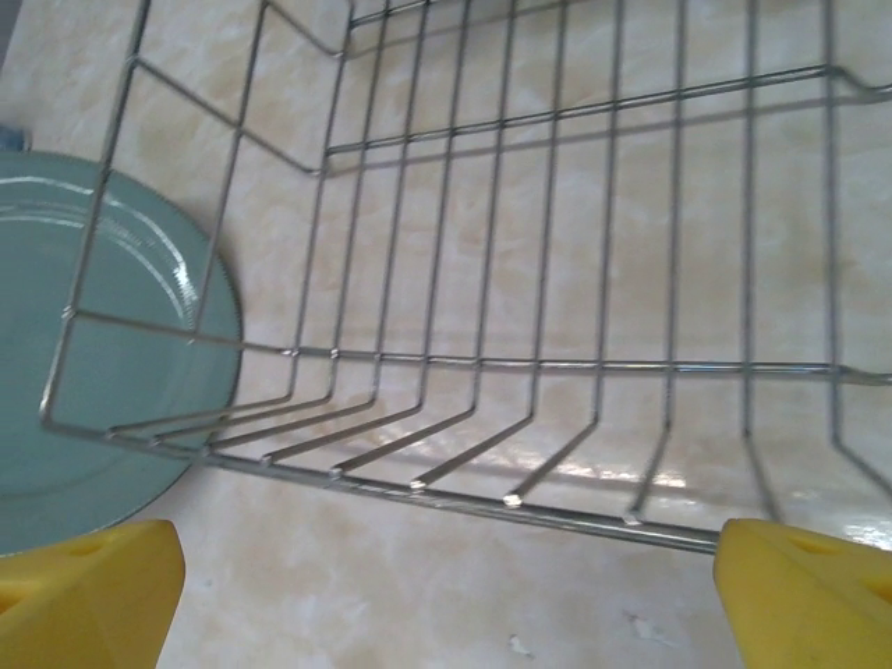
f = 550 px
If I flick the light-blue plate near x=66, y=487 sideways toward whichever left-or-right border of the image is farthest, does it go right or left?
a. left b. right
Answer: b.
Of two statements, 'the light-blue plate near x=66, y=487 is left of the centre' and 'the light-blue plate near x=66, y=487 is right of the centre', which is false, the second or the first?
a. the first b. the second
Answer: b.
